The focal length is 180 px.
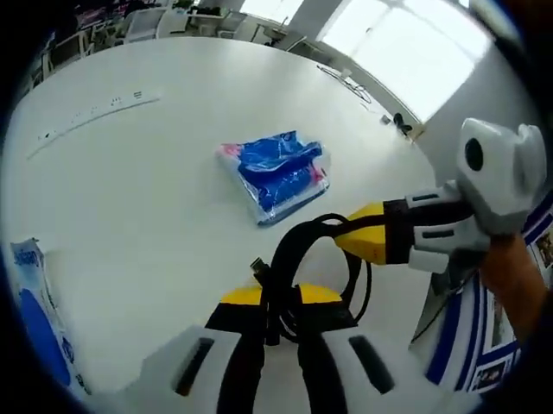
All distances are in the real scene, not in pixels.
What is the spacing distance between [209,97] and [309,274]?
30.9 centimetres

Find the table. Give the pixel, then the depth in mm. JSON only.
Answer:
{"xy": [130, 172], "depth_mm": 141}

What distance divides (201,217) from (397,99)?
218.1 centimetres

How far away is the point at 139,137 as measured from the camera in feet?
0.537

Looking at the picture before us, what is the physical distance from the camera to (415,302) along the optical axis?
0.233 meters

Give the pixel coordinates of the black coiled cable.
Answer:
[302, 259]

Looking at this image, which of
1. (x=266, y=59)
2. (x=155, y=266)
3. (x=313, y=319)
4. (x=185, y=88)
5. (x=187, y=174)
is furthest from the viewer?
(x=266, y=59)

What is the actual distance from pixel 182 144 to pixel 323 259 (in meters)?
0.215

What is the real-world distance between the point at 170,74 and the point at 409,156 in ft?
3.129

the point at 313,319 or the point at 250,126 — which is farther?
the point at 250,126

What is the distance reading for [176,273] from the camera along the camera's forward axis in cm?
12.5

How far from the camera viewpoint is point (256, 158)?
8.82 inches

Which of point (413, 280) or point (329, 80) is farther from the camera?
point (329, 80)

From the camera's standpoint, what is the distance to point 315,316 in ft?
0.224

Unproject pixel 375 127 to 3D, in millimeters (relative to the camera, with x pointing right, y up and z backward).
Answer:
(381, 318, -621)

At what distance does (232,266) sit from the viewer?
0.493 ft

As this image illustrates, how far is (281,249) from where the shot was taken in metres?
0.128

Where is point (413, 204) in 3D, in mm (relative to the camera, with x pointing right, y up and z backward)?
(113, 0, -127)

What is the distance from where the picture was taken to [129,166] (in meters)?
0.143
